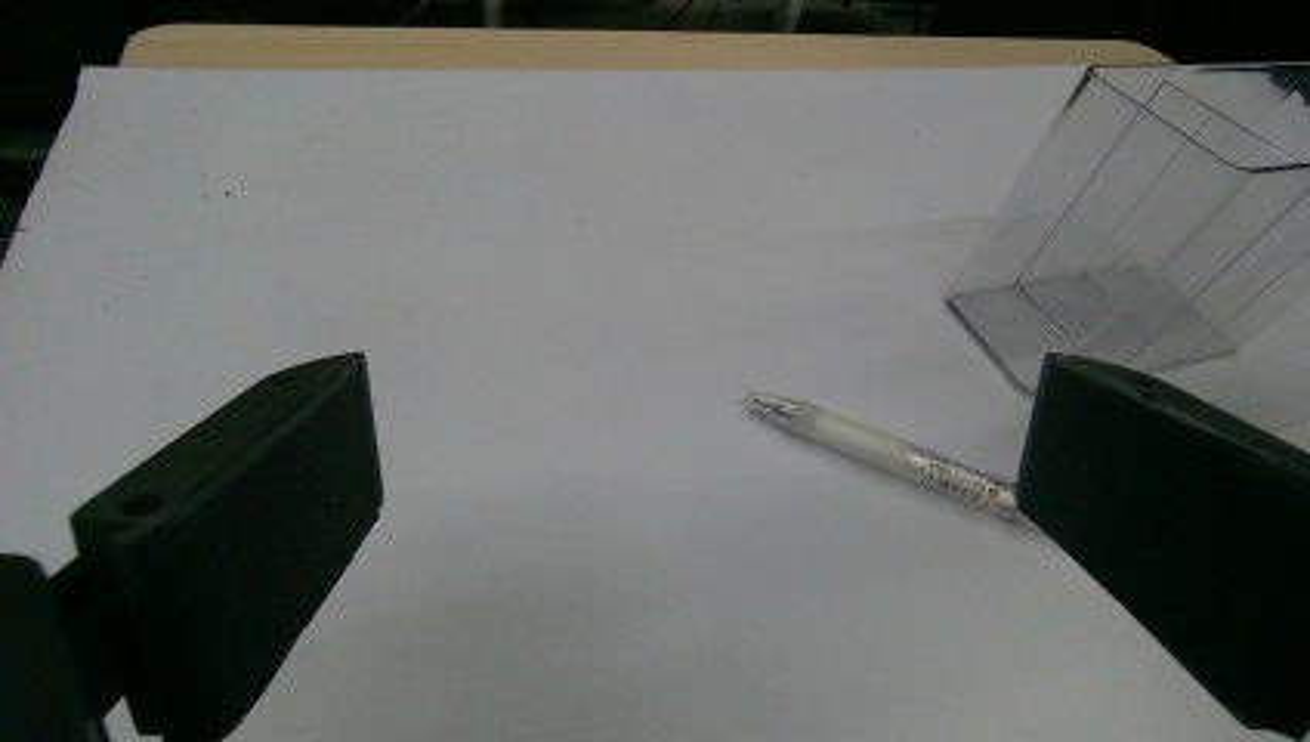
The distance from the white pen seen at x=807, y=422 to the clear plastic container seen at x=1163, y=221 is 12 cm.
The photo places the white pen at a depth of 22 cm.
